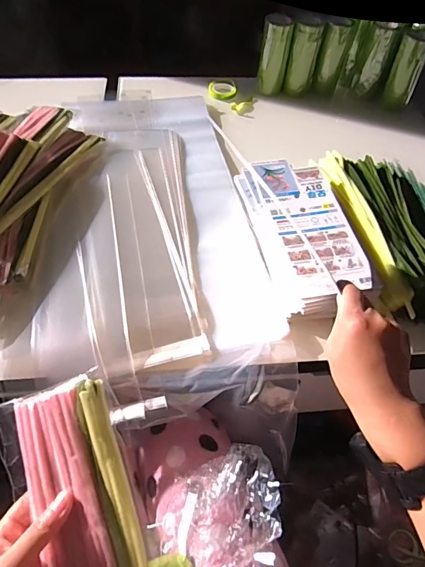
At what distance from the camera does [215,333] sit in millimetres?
532

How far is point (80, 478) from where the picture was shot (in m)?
0.29

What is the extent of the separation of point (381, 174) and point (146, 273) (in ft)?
1.54

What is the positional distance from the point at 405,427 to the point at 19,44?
6.669ft

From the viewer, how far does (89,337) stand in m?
0.51

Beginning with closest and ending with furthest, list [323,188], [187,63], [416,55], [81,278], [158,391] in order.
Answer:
[158,391] → [81,278] → [323,188] → [416,55] → [187,63]

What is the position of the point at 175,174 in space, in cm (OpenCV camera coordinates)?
(-6.6, -19.6, 72.8)

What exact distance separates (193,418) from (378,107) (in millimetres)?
866

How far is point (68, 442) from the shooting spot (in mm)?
297

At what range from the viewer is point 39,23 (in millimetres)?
1766

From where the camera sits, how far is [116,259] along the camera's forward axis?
0.59 m

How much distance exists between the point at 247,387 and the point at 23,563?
0.931 ft

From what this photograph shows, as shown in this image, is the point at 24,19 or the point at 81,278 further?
the point at 24,19

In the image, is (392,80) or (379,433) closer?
(379,433)

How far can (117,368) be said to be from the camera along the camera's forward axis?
0.49 meters

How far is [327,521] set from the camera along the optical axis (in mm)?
800

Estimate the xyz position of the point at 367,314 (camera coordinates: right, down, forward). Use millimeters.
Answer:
(135, 27, 354)

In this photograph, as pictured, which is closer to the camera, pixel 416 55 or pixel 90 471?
pixel 90 471

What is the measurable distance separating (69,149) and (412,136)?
2.369 feet

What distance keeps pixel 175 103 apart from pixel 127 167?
25.2 cm

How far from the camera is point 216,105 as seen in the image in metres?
0.90

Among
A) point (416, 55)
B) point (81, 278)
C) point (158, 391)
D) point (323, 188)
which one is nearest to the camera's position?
point (158, 391)

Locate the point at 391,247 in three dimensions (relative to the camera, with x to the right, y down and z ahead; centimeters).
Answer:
(25.7, -5.1, 58.1)
